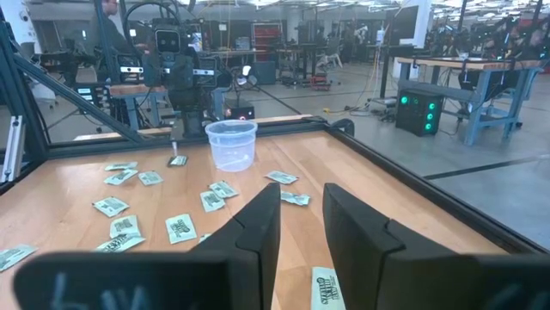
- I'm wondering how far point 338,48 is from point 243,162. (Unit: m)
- about 4.19 m
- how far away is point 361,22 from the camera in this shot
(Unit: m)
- about 4.22 m
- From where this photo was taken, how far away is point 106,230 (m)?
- about 0.40 m
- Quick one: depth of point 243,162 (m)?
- about 0.57 m
